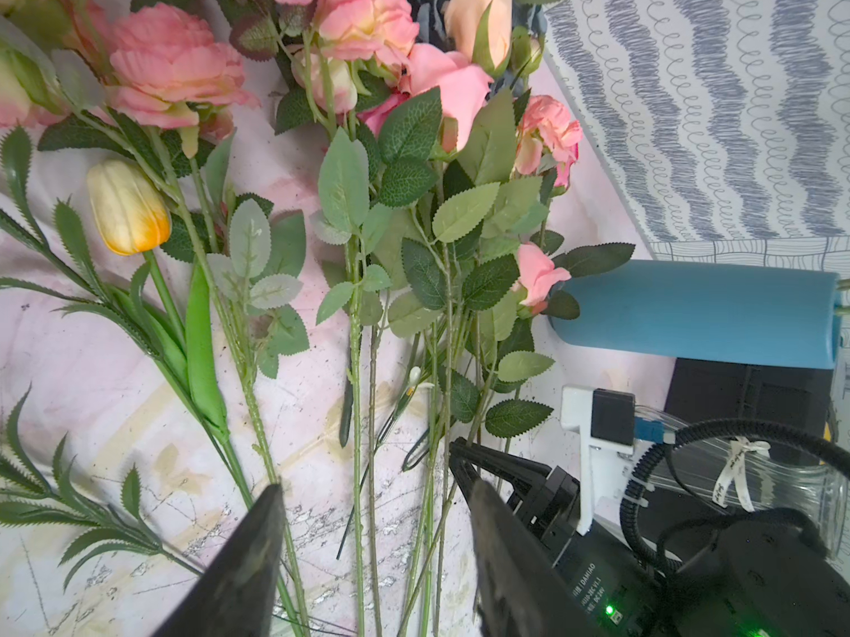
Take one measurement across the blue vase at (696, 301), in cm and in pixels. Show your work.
True span ≈ 8.1 cm
Edges: (693, 357), (699, 263)
Span in pixels = √((699 − 693)² + (357 − 263)²) = 94 px
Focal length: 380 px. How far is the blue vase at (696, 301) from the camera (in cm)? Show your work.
Depth = focal length × true span ÷ span in pixels = 380 × 8.1 ÷ 94 = 32.7 cm
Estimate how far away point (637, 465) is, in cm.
25.9
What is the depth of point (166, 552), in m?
0.224
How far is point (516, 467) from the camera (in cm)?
29.1
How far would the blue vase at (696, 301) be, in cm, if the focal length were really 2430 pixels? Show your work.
Depth = focal length × true span ÷ span in pixels = 2430 × 8.1 ÷ 94 = 209.4 cm
